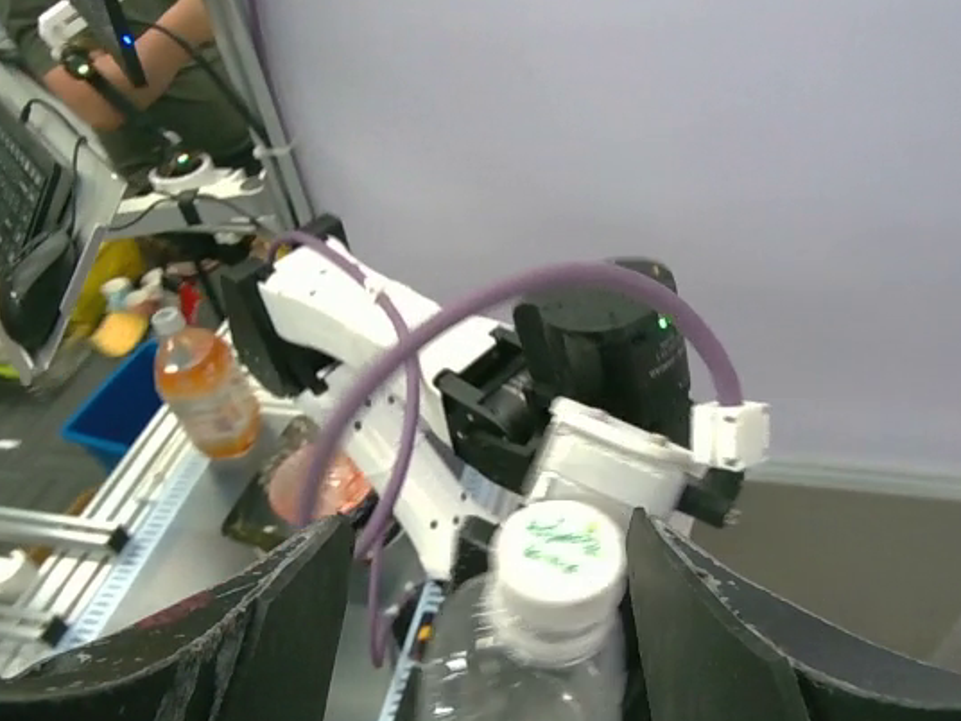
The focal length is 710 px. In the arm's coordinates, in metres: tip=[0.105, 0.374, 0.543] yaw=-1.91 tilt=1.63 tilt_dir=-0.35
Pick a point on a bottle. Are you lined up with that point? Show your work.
Bottle: at (526, 671)
Spot straight below the gripper: (494, 569)
Gap right in the picture: about 0.006 m
Gap up in the picture: about -0.010 m
Picture right, in the arm's axes = (cos(yaw), sin(yaw)) = (cos(-1.91), sin(-1.91)) = (-0.333, -0.943)
Picture up, in the arm's axes = (-sin(yaw), cos(yaw)) = (0.943, -0.333)
Move = gap right * picture right + gap up * picture up = 0.006 * (-0.333, -0.943) + (-0.010) * (0.943, -0.333) = (-0.011, -0.002) m
New position = tip + move = (0.105, 0.374) + (-0.011, -0.002) = (0.094, 0.372) m
Distance to move = sqrt((-0.011)^2 + (-0.002)^2) = 0.011 m
Lined up (within 0.02 m)? 0.011 < 0.02, so yes
